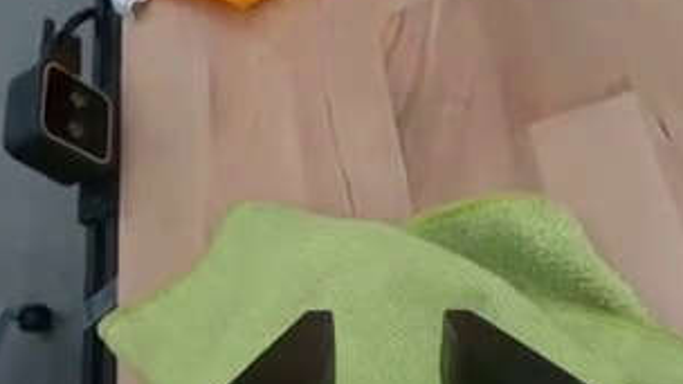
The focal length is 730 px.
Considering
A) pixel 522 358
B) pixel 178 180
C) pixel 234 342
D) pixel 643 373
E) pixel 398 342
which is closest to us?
pixel 522 358

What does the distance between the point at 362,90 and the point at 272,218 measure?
0.075m

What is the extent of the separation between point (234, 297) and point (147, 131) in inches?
5.27

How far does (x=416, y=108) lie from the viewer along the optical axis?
31.3 centimetres

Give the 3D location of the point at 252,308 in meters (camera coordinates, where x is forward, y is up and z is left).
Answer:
(0.274, -0.044, 0.034)

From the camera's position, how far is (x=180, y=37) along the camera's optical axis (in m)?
0.394

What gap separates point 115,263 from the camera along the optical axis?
352 mm

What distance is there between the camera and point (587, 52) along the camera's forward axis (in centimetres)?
29.0

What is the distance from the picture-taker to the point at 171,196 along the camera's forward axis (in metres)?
0.352

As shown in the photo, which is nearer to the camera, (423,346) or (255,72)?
(423,346)

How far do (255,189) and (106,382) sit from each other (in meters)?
0.110

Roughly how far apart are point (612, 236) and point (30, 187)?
5.175 feet

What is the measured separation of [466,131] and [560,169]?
0.043 m

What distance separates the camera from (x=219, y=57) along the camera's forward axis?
0.376 meters

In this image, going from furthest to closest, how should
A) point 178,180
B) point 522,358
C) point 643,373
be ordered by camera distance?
point 178,180 > point 643,373 > point 522,358

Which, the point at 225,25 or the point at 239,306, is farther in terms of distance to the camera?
the point at 225,25

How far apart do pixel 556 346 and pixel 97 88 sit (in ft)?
0.881

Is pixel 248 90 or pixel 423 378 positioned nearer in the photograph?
pixel 423 378

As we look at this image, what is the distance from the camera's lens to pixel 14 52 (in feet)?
6.122

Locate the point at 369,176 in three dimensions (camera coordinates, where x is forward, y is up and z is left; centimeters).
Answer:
(31.0, 0.6, -1.2)

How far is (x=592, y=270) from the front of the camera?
0.244 m

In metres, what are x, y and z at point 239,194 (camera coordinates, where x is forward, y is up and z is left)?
(0.335, -0.001, 0.047)

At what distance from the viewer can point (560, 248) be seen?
249 mm
